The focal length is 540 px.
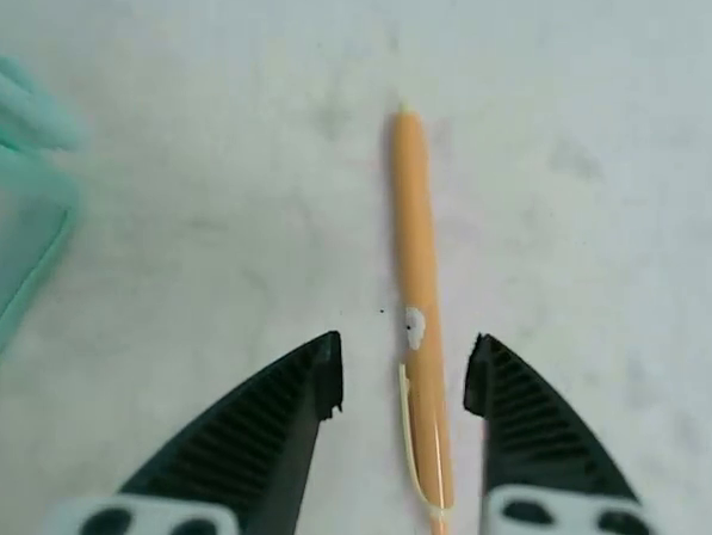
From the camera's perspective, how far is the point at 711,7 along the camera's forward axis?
0.201 meters

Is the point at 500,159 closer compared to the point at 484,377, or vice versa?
the point at 484,377

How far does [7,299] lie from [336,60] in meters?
0.145

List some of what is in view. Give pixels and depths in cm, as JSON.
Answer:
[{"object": "whole pen", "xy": [419, 329], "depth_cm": 18.5}]

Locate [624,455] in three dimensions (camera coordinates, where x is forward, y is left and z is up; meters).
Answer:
(0.190, -0.096, -0.067)

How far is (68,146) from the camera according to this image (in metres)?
0.199

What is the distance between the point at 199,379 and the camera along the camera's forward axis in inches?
7.61

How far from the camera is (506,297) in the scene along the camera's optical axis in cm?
19.4

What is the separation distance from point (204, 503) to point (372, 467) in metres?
0.120

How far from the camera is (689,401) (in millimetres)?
191

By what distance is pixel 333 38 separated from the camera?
0.201 meters

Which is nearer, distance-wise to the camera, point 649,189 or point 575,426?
point 575,426

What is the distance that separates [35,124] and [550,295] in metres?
0.193

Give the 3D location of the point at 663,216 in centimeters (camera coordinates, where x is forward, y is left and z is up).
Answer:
(19.6, -11.4, 1.9)

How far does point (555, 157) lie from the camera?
0.198 metres

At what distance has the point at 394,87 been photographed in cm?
20.0

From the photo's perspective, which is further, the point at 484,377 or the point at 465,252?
the point at 465,252

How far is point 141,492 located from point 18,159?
160mm
